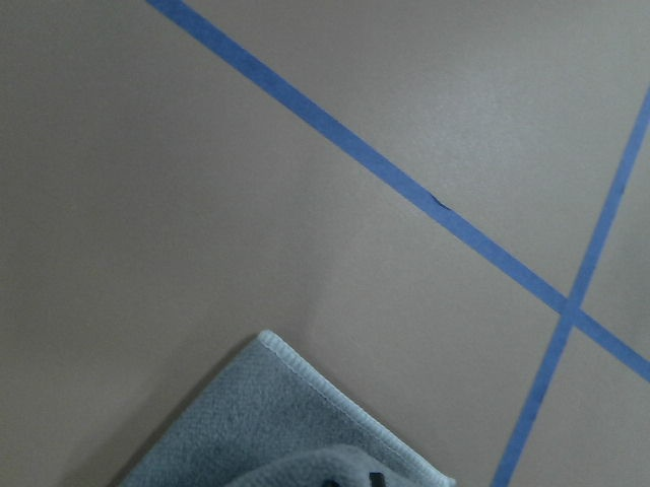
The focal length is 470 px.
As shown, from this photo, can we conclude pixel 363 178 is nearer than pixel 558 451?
Yes

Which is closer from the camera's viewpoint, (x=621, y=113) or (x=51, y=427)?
(x=51, y=427)

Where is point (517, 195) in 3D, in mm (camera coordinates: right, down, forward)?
(102, -27, 250)

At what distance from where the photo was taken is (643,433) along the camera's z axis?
10.47 inches

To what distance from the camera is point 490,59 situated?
0.252m

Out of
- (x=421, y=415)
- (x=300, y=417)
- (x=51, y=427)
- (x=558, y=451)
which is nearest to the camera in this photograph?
(x=51, y=427)

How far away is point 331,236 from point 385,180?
39 millimetres

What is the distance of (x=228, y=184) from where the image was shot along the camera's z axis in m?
0.200

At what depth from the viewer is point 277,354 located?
0.198m

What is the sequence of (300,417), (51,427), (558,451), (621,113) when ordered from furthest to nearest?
(621,113) → (558,451) → (300,417) → (51,427)

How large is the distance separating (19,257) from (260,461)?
121 millimetres

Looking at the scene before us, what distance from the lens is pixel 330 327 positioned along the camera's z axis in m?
0.210

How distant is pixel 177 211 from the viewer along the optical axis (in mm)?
193

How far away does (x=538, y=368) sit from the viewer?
245 millimetres

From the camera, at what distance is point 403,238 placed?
22.6 centimetres

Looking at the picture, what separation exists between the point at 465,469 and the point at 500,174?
0.149 meters

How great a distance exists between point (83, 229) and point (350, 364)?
0.124 metres

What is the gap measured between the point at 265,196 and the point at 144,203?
1.94 inches

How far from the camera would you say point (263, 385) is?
19.5 centimetres

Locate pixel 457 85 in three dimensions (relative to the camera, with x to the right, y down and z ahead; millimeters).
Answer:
(68, -83, 243)

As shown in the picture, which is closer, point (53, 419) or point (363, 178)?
point (53, 419)

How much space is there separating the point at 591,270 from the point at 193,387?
0.718 feet

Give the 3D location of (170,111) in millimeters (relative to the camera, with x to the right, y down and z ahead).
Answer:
(-64, -56, 195)
